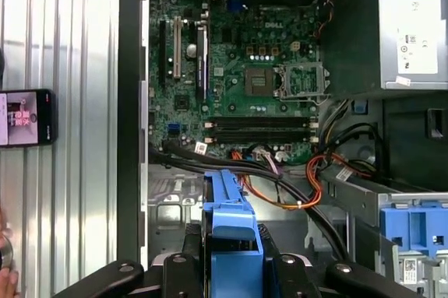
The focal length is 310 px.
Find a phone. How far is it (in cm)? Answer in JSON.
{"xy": [12, 118], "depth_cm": 42.5}
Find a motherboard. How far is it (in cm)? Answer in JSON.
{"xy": [237, 75], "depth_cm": 44.2}
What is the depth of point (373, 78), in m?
0.321
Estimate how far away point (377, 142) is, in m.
0.454
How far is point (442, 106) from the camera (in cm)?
33.9
